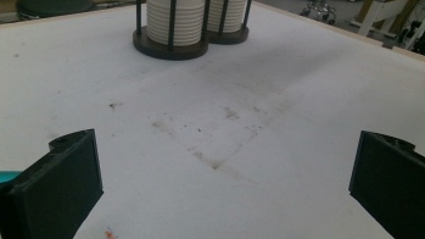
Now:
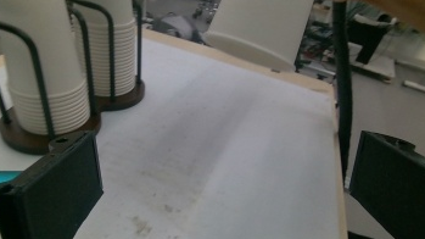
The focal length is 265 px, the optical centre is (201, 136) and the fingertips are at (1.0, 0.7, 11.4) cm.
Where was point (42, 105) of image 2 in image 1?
[169, 15]
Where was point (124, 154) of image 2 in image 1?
[224, 70]
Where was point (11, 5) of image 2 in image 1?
out of view
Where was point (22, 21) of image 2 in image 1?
out of view
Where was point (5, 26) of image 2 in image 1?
out of view
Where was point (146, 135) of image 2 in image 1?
[244, 63]
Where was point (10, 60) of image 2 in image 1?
out of view
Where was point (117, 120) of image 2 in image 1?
[221, 50]
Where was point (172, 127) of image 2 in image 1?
[269, 62]
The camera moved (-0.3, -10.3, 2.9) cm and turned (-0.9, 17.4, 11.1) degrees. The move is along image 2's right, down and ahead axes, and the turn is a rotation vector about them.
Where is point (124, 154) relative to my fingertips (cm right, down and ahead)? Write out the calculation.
Same point in image 1: (224, 70)
Lens distortion: small
Without the rotation = (224, 70) rotated by (0.9, -17.4, -11.1) degrees = (129, 68)
Parallax in y = 68 - 154 = -86 px
Pixels from centre = 68 - 136 = -68 px
Depth = (focal length * move down - pixels from centre * move ahead) / parallax = (265 * (-10.3) - (-68) * 2.9) / (-86) = (-2729.5 - (-197.2)) / (-86) = -2532.3 / (-86) = 29.4 cm
Right of the camera = (x - centre x) * depth / focal length = (124 - 201) * 29.4 / 265 = -8.5 cm
Down from the camera = (y - centre y) * depth / focal length = (154 - 136) * 29.4 / 265 = 2.0 cm
From the fingertips = (right, down, depth) - fingertips = (-8.5, 2.0, 29.4) - (1.0, 0.7, 11.4) = (-9.5, 1.3, 18.0) cm
If I closed now, would that point be between the fingertips? no
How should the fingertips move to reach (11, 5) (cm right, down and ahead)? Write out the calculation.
Same point in image 1: out of view, so can't triangulate
Depth ~ 21.3 cm
Right of the camera = (x - centre x) * depth / focal length = (11 - 201) * 21.3 / 265 = -15.3 cm
Down from the camera = (y - centre y) * depth / focal length = (5 - 136) * 21.3 / 265 = -10.5 cm
From the fingertips = (right, down, depth) - fingertips = (-15.3, -10.5, 21.3) - (1.0, 0.7, 11.4) = (-16.3, -11.2, 9.9) cm
If I closed now, would that point be between the fingertips? no
